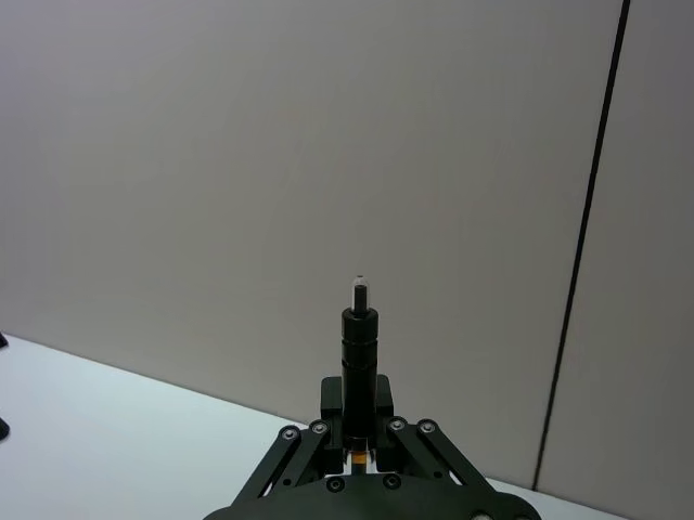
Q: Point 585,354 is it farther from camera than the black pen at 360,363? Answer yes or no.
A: yes
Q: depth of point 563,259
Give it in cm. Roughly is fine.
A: about 32 cm
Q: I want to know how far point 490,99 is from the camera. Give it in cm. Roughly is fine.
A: about 29 cm
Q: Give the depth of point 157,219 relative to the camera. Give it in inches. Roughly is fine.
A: about 19 in
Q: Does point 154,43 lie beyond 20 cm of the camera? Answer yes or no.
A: yes
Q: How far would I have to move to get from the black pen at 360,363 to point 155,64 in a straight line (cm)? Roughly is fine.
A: about 38 cm
